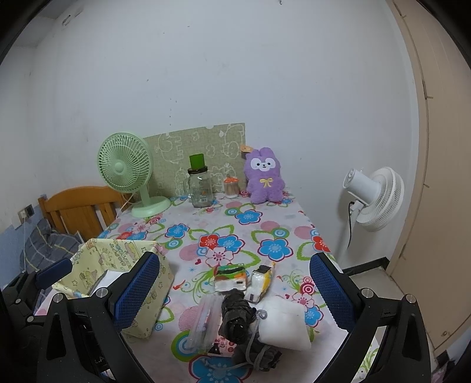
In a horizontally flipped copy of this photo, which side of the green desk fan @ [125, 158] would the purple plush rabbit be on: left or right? Left
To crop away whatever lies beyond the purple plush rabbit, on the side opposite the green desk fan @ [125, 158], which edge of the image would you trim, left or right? Right
